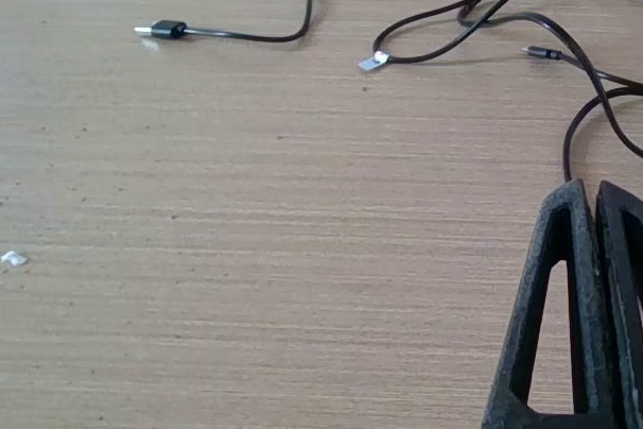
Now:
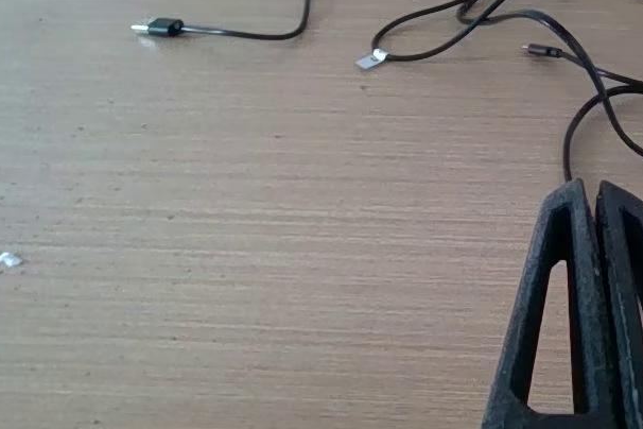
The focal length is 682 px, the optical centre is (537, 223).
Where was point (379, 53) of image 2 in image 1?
[380, 55]
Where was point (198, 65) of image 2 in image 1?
[201, 66]
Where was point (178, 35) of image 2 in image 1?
[181, 37]
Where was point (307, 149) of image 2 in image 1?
[309, 149]
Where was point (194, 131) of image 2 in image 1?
[197, 132]
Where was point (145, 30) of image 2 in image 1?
[149, 32]
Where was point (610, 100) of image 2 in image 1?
[609, 101]
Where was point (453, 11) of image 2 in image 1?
[454, 13]
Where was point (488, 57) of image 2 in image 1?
[489, 60]
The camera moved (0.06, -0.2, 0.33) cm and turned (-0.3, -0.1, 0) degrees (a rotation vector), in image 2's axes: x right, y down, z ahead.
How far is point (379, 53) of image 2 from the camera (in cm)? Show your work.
In image 1: (380, 55)
Lens distortion: small
Without the rotation = (380, 55) rotated by (0.3, 0.1, 0) degrees = (381, 51)
Shift in x = 381 - 379 = 2 px, too small to triangulate
Estimated depth ≈ 41.1 cm
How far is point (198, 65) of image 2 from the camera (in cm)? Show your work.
In image 1: (201, 66)
Lens distortion: small
Without the rotation = (201, 66) rotated by (0.3, 0.1, 0) degrees = (202, 62)
Shift in x = 202 - 198 = 4 px, too small to triangulate
Estimated depth ≈ 40.4 cm
